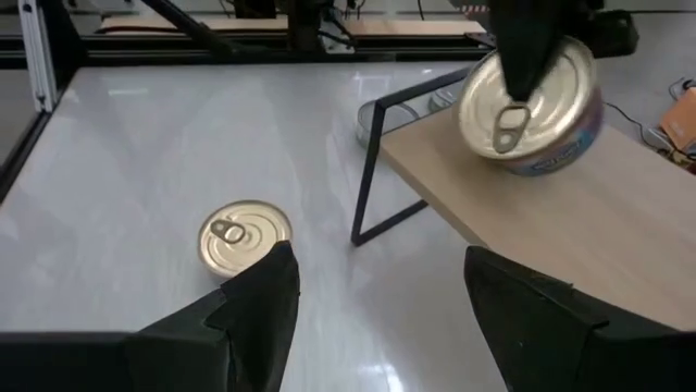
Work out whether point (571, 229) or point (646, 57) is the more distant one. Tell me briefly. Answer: The farther one is point (646, 57).
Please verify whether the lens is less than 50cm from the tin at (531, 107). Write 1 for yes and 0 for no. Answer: 1
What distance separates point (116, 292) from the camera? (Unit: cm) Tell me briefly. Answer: Depth: 32.7cm.
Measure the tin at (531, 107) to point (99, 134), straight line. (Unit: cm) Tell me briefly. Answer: Best guess: 51.1cm.
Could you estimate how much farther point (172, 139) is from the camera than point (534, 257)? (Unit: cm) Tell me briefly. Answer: Something like 25.4cm.
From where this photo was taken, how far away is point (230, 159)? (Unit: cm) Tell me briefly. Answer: Roughly 45.5cm from the viewpoint.
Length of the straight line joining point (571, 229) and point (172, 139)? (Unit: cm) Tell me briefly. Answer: About 46.4cm, straight-line.
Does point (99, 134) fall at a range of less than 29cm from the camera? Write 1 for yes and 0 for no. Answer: 0
